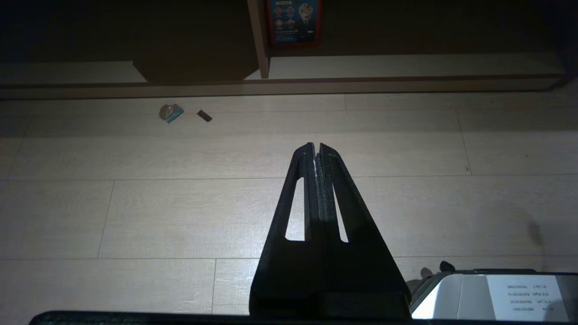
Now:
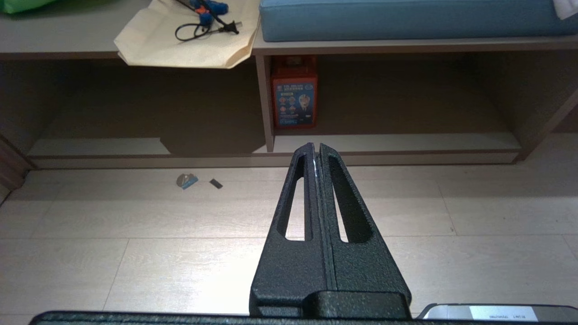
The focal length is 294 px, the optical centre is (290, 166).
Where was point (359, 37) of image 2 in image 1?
out of view
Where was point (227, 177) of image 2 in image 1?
[217, 108]
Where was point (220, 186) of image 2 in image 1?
[209, 118]
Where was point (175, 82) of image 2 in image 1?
out of view
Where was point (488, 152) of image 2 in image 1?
[523, 78]
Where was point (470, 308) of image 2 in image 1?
[487, 278]
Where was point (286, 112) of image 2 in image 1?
[283, 27]
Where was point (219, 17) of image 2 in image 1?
out of view
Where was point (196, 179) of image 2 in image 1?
[181, 111]
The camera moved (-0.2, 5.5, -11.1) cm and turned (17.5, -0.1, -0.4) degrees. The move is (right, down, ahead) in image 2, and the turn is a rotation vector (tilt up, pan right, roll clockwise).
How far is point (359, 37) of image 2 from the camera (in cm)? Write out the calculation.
Same point in image 1: out of view, so can't triangulate
Estimated depth ≈ 65.6 cm
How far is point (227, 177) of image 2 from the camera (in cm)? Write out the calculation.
Same point in image 1: (217, 108)
Lens distortion: small
With the camera's turn undone = (217, 108) rotated by (-17.5, 0.1, 0.4) degrees = (219, 198)
Parallax in y = 198 - 177 = 21 px
Pixels from centre = 198 - 166 = 32 px
Depth = (focal length · move down - pixels from centre · move ahead) / parallax = (294 · 5.5 - 32 · (-11.1)) / 21 = (1617 - (-355.2)) / 21 = 1972.2 / 21 = 93.9 cm
